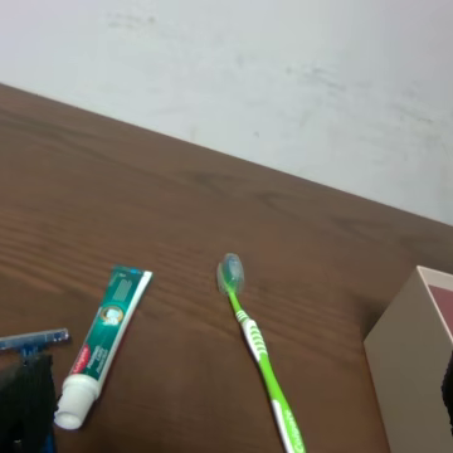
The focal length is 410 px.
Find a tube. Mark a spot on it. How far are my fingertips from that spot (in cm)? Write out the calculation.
Where the fingertips would meet: pixel (238, 372), depth ≈ 9.5 cm
Tube: pixel (92, 373), depth ≈ 24.3 cm
Ahead = object depth - fingertip depth = 24.3 - 9.5 = 14.8 cm
Right of the fingertips ≈ -8.8 cm
Down from the fingertips ≈ 5.3 cm
Straight-line distance = √(ahead² + right² + down²) = √(14.8² + (-8.8)² + 5.3²) = 18.0 cm
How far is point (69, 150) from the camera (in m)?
0.490
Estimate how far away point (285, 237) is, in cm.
47.3
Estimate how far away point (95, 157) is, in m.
0.491
